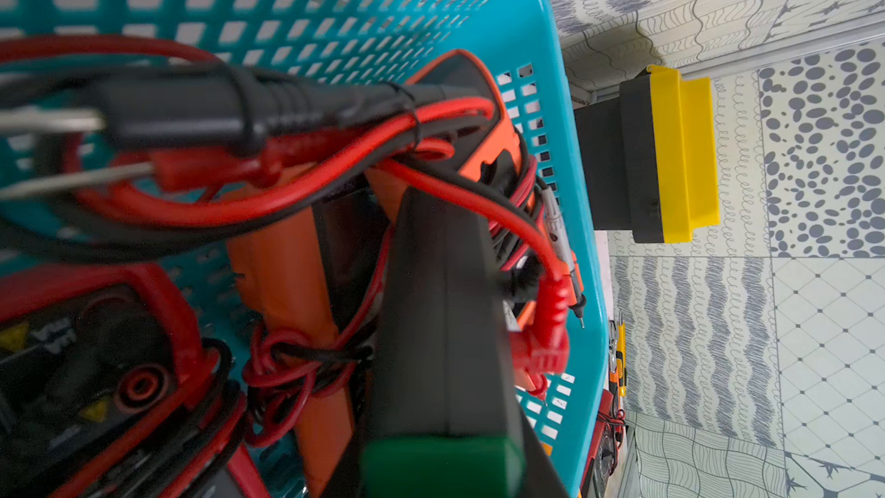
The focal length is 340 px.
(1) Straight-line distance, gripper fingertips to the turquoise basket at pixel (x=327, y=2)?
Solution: It measures 4.6 inches.
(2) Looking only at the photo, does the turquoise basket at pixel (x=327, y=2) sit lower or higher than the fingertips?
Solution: In the photo, the turquoise basket at pixel (x=327, y=2) appears higher than the fingertips.
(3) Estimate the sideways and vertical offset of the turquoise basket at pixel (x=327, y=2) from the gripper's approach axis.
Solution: To center the turquoise basket at pixel (x=327, y=2) on the tool axis, the gripper moves 1.3 inches left and 3.8 inches up.
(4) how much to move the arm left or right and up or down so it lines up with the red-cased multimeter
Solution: 3.0 inches left and 1.2 inches up to line up with the red-cased multimeter.
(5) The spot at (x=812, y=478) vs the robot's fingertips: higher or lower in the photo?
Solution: In the photo, the spot at (x=812, y=478) appears lower than the robot's fingertips.
